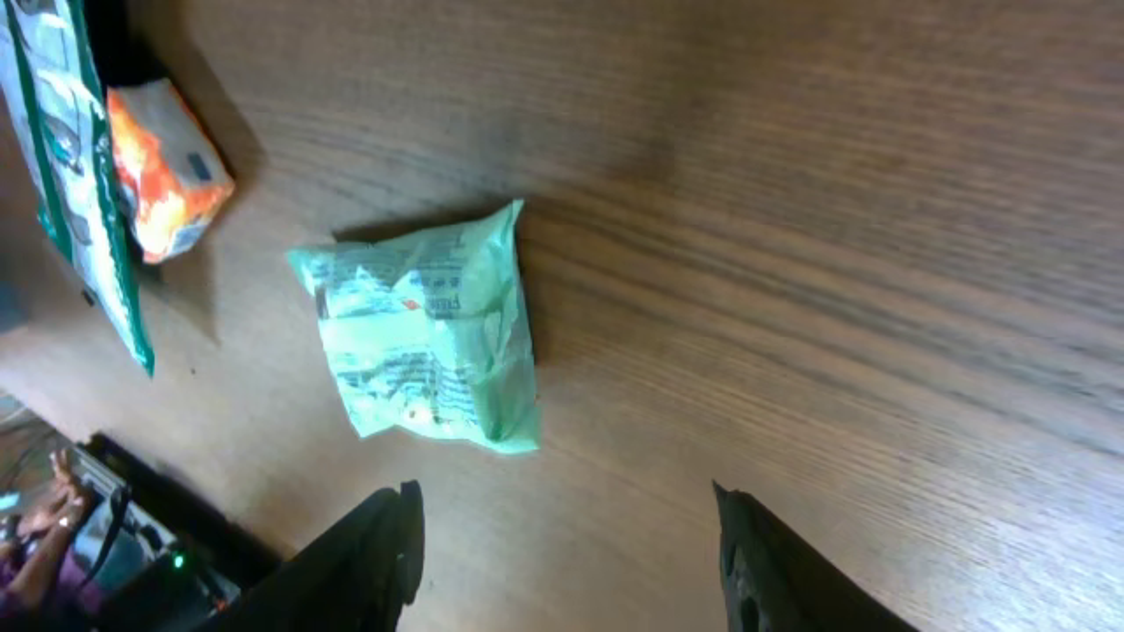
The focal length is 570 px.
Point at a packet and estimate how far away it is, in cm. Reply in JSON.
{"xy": [418, 292], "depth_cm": 16.0}
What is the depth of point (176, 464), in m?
0.46
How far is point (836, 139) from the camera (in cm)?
12.6
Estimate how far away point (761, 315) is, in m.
0.15
